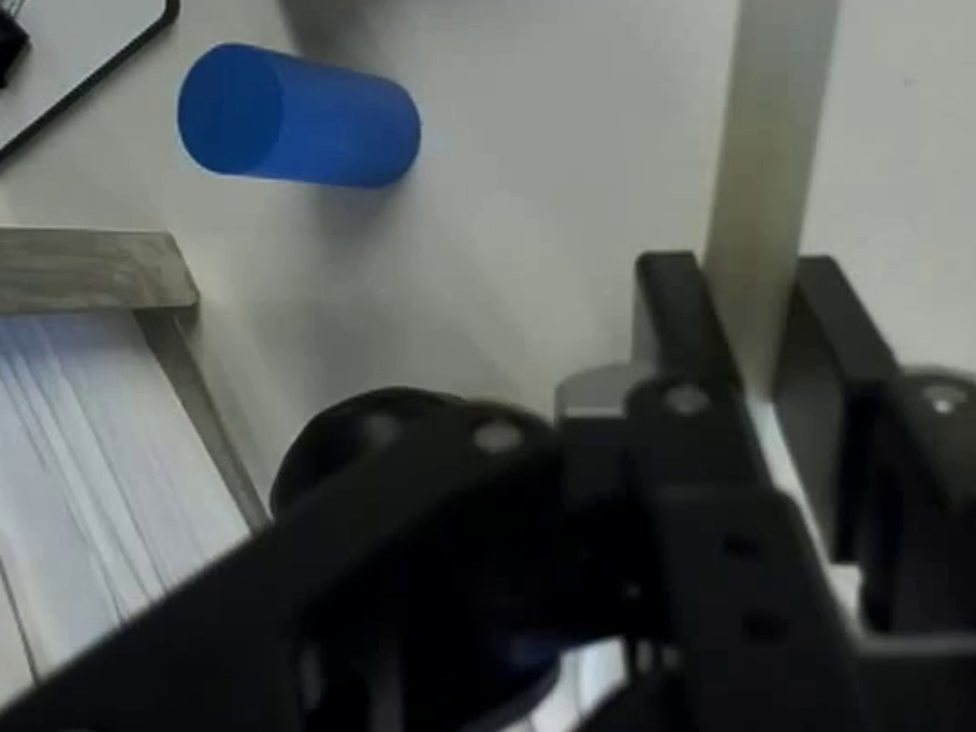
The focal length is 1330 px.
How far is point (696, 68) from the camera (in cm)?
31.6
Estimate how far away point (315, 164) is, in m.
0.315
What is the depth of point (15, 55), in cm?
40.6
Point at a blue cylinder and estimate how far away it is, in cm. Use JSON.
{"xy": [297, 121], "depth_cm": 29.9}
